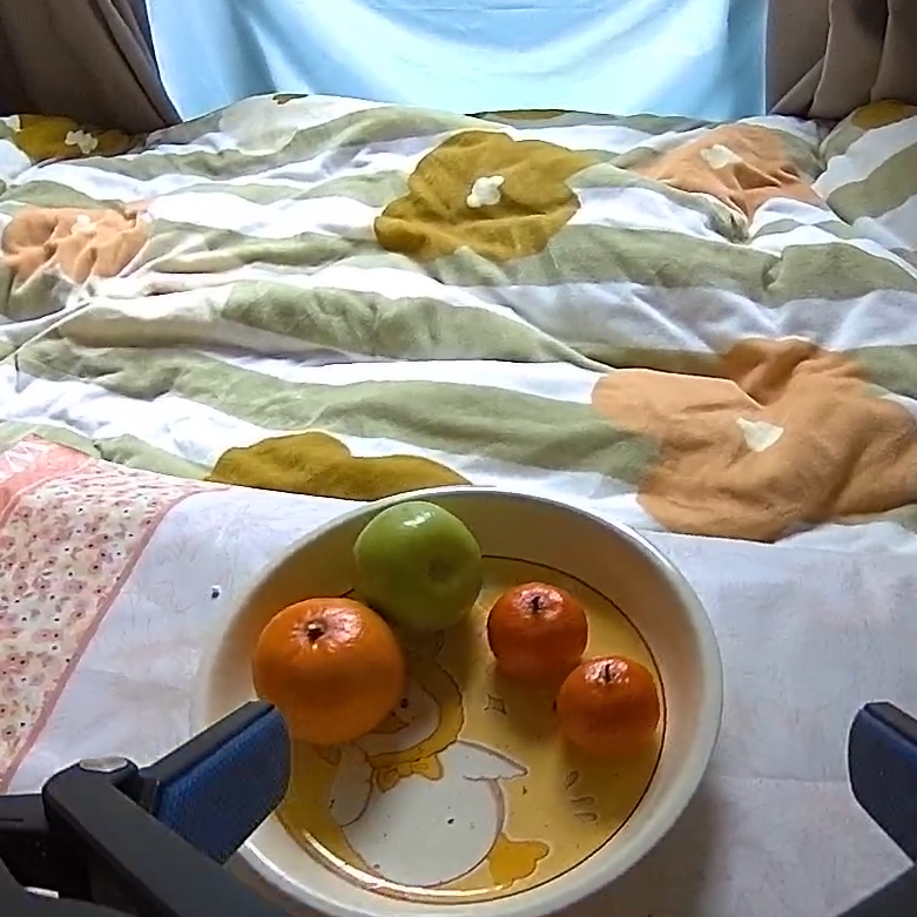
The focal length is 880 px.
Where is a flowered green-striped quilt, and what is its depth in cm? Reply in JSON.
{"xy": [858, 335], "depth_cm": 78.0}
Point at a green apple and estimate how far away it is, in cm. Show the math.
Location: (416, 558)
Edges: (363, 528), (474, 600)
Apparent size = √((474 - 363)² + (600 - 528)²) = 132 px
True size ≈ 5.3 cm
Depth = focal length · true size / apparent size = 880 · 5.3 / 132 = 35.3 cm
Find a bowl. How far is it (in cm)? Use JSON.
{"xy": [592, 811], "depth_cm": 30.6}
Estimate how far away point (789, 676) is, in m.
0.35
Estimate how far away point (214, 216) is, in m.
1.05
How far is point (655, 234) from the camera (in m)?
0.86
